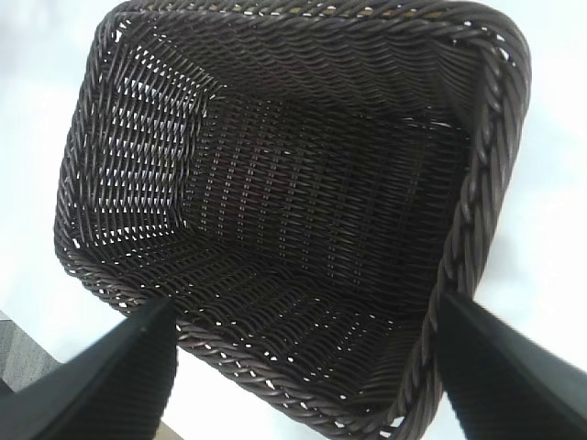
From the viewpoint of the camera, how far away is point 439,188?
295 mm

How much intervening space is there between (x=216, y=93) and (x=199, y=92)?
1.4 centimetres

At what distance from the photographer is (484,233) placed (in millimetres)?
156

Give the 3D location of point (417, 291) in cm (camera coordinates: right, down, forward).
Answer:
(7.4, 5.0, 29.0)

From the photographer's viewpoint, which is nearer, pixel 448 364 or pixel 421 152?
pixel 448 364

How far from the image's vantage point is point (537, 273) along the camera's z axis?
26.7cm

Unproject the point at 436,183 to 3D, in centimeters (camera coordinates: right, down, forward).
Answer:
(8.8, -1.6, 29.7)

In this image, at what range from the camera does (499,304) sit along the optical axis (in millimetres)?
272

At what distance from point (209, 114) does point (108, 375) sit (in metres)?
0.326

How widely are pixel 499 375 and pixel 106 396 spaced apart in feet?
0.234

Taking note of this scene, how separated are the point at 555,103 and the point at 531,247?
0.087 metres

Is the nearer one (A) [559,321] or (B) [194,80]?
(A) [559,321]

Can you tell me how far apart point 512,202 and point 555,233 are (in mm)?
28

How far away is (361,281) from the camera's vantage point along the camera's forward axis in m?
0.306

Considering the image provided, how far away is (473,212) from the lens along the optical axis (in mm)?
157

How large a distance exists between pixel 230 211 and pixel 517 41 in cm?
24.5

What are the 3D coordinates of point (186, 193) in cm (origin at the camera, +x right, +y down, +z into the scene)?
(-9.1, -1.3, 38.9)

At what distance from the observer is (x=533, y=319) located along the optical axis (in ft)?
0.863

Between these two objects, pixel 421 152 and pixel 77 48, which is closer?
pixel 421 152

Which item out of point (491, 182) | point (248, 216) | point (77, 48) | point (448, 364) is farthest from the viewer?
point (77, 48)

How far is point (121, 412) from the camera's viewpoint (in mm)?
89

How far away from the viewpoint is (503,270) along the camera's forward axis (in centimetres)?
27.4

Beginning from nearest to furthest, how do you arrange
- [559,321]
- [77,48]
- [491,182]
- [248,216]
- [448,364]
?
1. [448,364]
2. [491,182]
3. [559,321]
4. [248,216]
5. [77,48]
